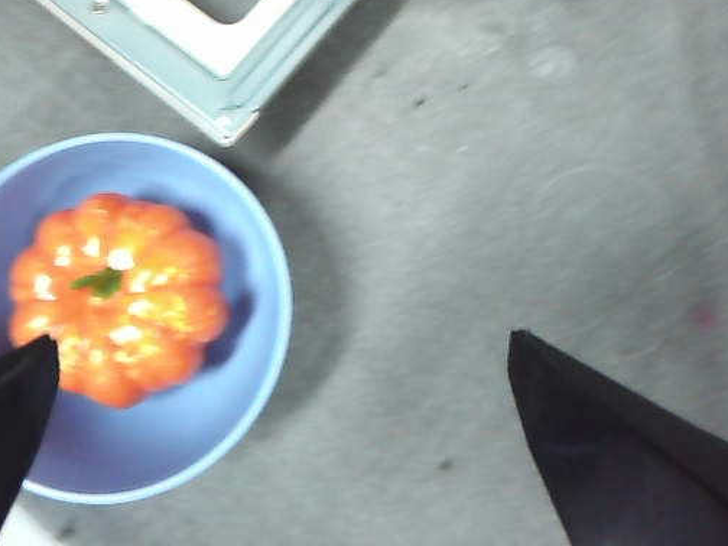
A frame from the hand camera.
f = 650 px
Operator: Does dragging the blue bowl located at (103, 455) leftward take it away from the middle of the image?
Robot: Yes.
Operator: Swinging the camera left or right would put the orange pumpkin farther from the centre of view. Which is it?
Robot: Right.
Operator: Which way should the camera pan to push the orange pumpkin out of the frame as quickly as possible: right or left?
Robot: Right.
